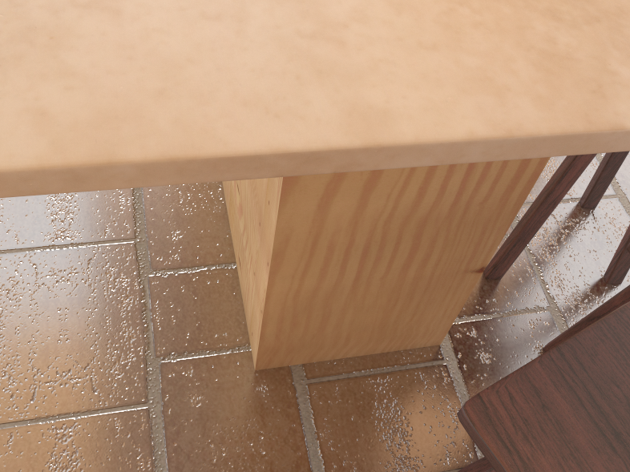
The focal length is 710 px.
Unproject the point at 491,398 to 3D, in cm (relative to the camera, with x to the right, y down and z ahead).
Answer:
(25, 23, 101)

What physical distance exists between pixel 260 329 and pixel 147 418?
378 mm

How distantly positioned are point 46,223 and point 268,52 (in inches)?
60.2

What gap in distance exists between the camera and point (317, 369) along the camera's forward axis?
194 cm

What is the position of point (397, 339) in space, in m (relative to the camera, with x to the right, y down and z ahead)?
(0.22, 0.28, 1.94)

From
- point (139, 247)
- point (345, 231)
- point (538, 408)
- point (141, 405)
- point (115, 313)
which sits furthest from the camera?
point (139, 247)

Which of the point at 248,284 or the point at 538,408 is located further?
the point at 248,284

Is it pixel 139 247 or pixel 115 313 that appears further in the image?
pixel 139 247

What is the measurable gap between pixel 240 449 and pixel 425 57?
1.27 m

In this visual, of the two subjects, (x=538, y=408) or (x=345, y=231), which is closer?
(x=538, y=408)

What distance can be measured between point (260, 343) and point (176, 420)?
11.4 inches

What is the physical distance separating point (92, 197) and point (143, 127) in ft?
5.18

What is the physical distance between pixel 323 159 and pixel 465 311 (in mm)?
1498

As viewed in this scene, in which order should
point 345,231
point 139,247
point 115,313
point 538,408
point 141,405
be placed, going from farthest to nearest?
point 139,247 > point 115,313 > point 141,405 > point 345,231 > point 538,408

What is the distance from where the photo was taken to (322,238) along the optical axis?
146 cm

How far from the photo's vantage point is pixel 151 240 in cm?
212

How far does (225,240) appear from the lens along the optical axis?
7.05 feet

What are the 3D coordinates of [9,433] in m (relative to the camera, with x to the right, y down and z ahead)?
(-0.74, 0.48, 1.73)

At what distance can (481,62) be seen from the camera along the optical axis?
0.81 metres

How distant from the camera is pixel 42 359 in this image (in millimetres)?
1856

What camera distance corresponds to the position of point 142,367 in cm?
188

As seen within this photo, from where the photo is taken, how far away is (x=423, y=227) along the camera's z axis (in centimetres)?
150

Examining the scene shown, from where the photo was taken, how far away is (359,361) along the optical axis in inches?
77.6
